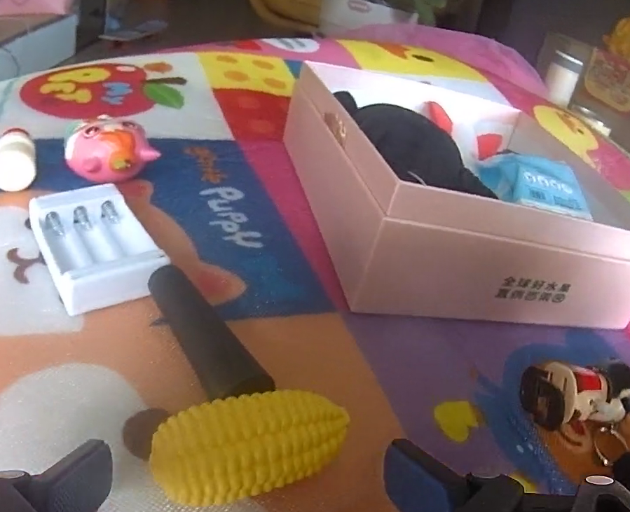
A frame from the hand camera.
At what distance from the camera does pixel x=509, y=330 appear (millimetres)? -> 264 mm
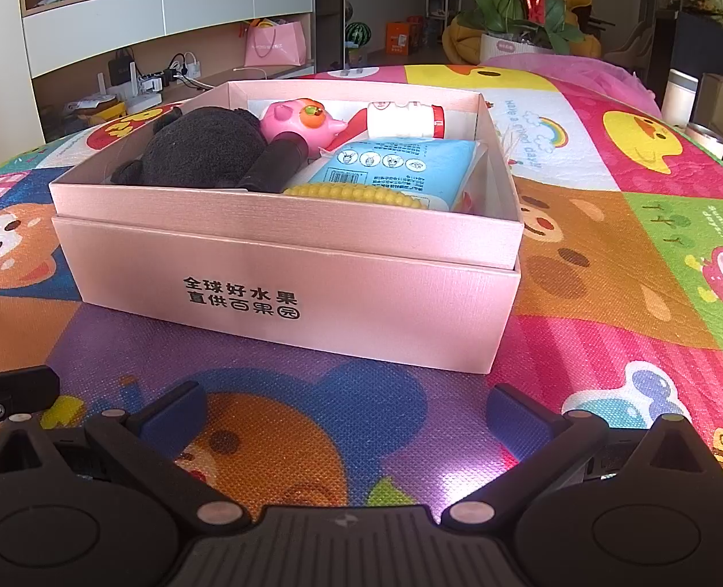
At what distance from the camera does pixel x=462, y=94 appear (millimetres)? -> 270 mm
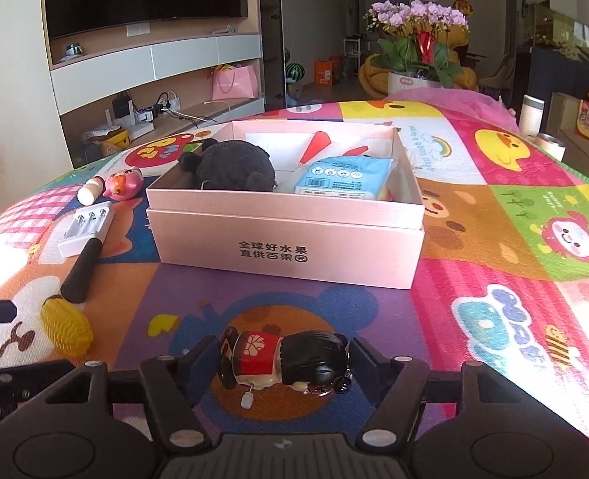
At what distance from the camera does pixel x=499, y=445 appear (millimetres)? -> 44 mm
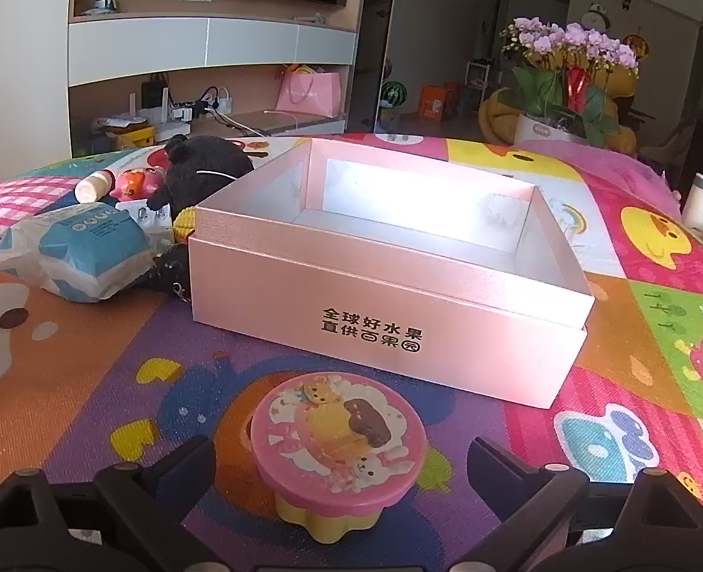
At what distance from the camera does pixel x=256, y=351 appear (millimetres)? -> 228 mm
